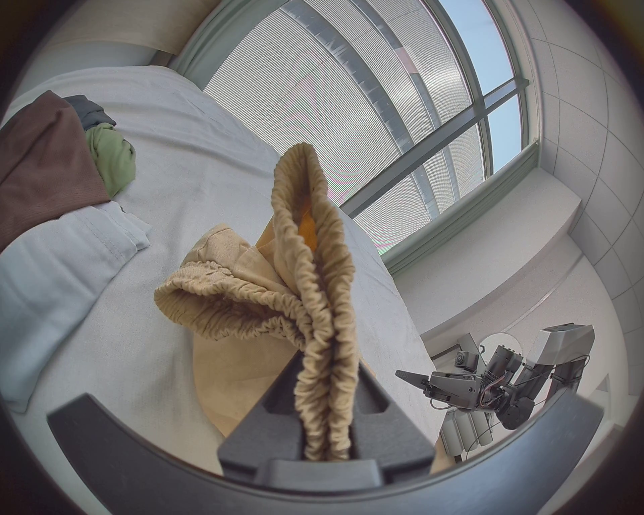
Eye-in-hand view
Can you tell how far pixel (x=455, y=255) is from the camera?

Somewhere near 1.69 meters.

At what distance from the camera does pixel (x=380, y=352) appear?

Estimated at 0.42 meters.

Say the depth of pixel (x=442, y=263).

Somewhere near 1.76 meters.

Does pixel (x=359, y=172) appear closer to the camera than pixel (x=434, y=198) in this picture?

yes

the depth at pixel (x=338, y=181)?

1.30 meters from the camera.

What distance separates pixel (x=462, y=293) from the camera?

It's 1.53 meters away.

